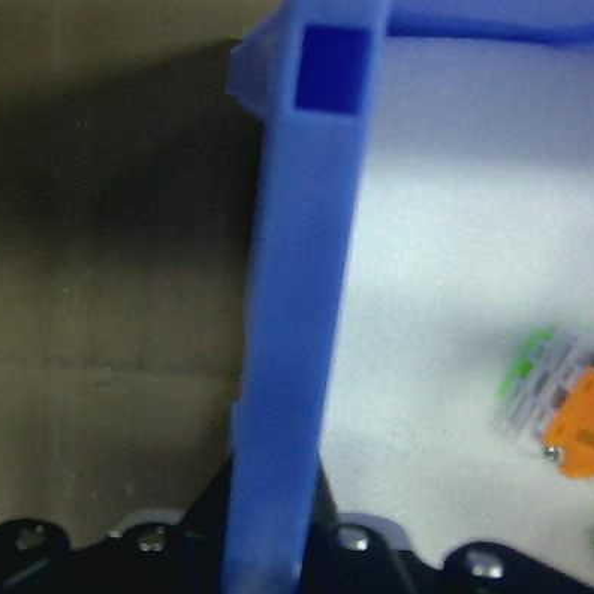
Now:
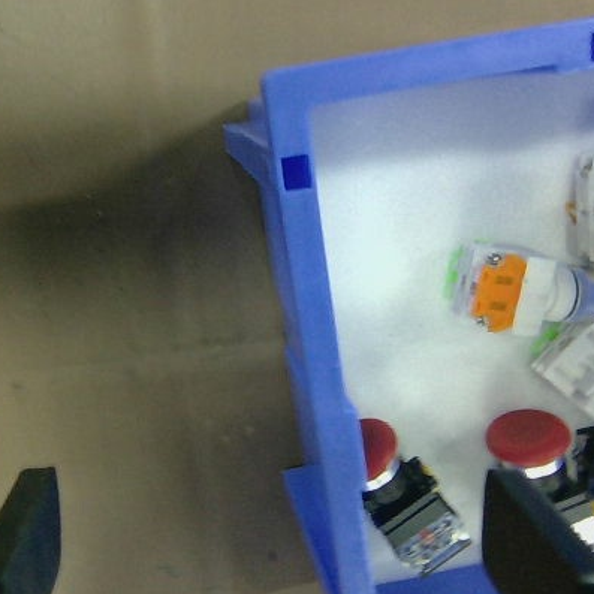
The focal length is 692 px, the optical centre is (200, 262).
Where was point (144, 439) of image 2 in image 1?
out of view
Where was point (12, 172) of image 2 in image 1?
out of view
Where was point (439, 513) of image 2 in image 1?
out of view
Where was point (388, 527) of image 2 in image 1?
out of view
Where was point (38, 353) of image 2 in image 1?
out of view
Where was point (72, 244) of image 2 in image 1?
out of view
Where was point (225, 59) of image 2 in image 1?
out of view
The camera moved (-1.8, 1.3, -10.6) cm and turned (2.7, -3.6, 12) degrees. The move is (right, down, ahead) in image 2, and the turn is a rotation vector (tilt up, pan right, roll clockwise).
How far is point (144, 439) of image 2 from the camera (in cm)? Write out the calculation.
Same point in image 1: out of view, so can't triangulate
Depth by eye: about 37.1 cm
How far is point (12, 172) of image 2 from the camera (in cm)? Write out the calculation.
Same point in image 1: out of view, so can't triangulate
Depth by eye: about 33.1 cm
